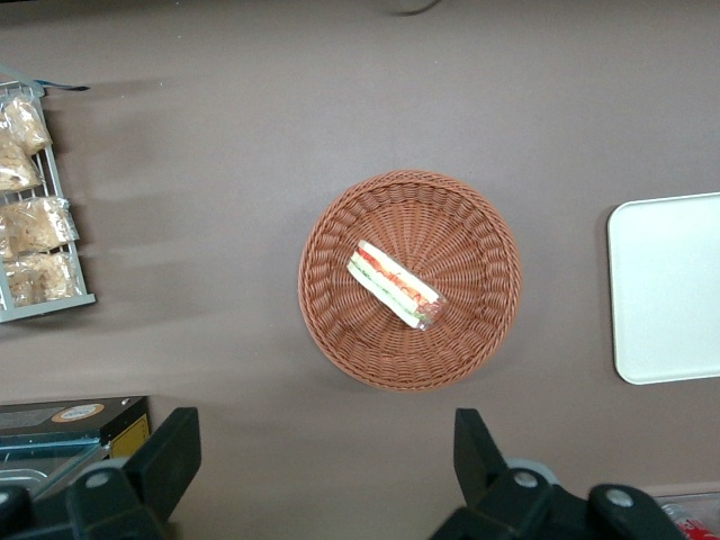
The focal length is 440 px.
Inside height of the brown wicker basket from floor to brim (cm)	5 cm
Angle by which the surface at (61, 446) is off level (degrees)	27 deg
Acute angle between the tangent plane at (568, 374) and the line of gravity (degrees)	90 deg
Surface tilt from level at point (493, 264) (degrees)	56 deg
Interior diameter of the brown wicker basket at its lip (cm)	27 cm
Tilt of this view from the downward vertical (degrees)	4 deg
